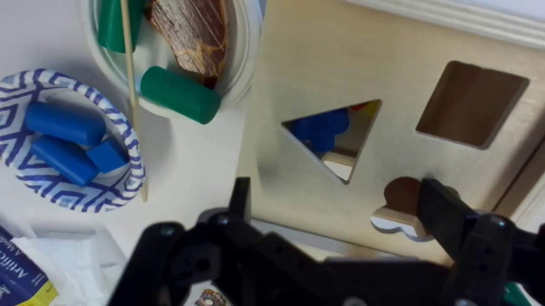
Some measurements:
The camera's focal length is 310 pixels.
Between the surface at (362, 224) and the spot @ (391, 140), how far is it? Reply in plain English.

About 5.5 cm, straight-line.

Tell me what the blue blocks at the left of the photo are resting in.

The blue blocks are in a patterned blue and white paper bowl.

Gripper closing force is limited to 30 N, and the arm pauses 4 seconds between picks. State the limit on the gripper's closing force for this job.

The gripper's closing force is limited to 30 N.

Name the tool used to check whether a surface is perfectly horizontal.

A spirit level.

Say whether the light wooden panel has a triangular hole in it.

Yes, it does.

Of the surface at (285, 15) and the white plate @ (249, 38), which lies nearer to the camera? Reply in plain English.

It looks like the surface at (285, 15) is nearer.

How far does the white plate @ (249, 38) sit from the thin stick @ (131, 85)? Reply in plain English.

Looks like 11.0 cm.

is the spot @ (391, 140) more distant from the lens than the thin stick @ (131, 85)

no

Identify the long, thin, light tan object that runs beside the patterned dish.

It is a thin wooden stick.

